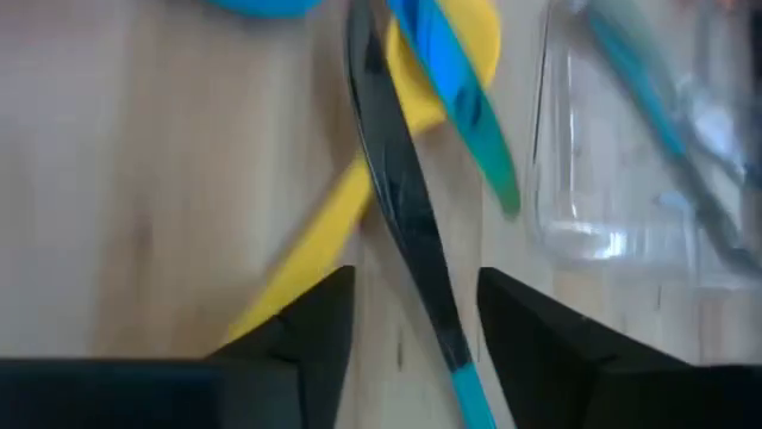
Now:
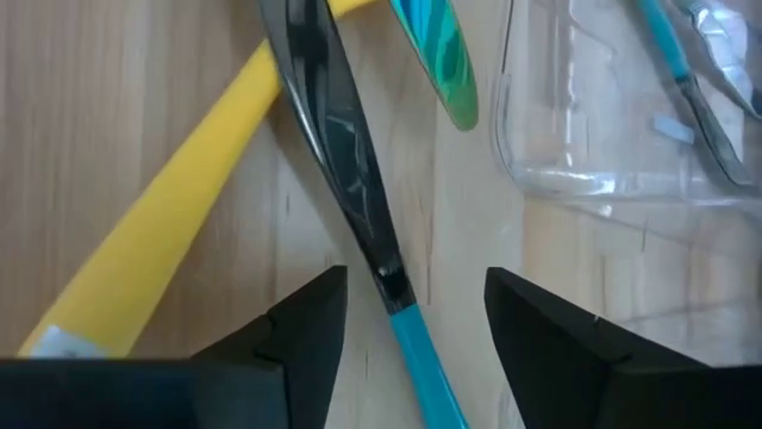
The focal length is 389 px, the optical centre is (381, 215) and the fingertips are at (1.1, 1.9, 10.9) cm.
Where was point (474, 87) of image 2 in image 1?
[514, 174]
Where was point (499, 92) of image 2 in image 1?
[532, 178]
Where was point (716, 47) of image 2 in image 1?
[709, 128]
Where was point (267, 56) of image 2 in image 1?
[362, 165]
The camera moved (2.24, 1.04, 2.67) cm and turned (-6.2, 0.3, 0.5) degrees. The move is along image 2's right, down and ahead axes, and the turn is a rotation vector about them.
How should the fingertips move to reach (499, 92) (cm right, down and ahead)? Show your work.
Match in image 1: (532, 178)
Lens distortion: small
With the camera's turn undone = (532, 178) rotated by (6.2, -0.3, -0.5) degrees = (532, 134)
Parallax in y = 134 - 92 = 42 px
Pixels from centre = 134 - 215 = -81 px
Depth = (focal length * move down - pixels from centre * move ahead) / parallax = (389 * 1.04 - (-81) * 2.67) / 42 = (404.56 - (-216.27)) / 42 = 620.83 / 42 = 14.8 cm
Right of the camera = (x - centre x) * depth / focal length = (499 - 381) * 14.8 / 389 = 4.5 cm
Down from the camera = (y - centre y) * depth / focal length = (92 - 215) * 14.8 / 389 = -4.7 cm
From the fingertips = (right, down, depth) - fingertips = (4.5, -4.7, 14.8) - (1.1, 1.9, 10.9) = (3.4, -6.6, 3.9) cm
Would the fingertips close on that exact spot? no
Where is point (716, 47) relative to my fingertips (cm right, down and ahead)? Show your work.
Match in image 1: (709, 128)
Lens distortion: small
With the camera's turn undone = (709, 128) rotated by (6.2, -0.3, -0.5) degrees = (715, 80)
Parallax in y = 80 - 47 = 33 px
Pixels from centre = 80 - 215 = -135 px
Depth = (focal length * move down - pixels from centre * move ahead) / parallax = (389 * 1.04 - (-135) * 2.67) / 33 = (404.56 - (-360.45)) / 33 = 765.01 / 33 = 23.2 cm
Right of the camera = (x - centre x) * depth / focal length = (716 - 381) * 23.2 / 389 = 20.0 cm
Down from the camera = (y - centre y) * depth / focal length = (47 - 215) * 23.2 / 389 = -10.0 cm
From the fingertips = (right, down, depth) - fingertips = (20.0, -10.0, 23.2) - (1.1, 1.9, 10.9) = (18.9, -11.9, 12.3) cm
Would the fingertips close on that exact spot? no
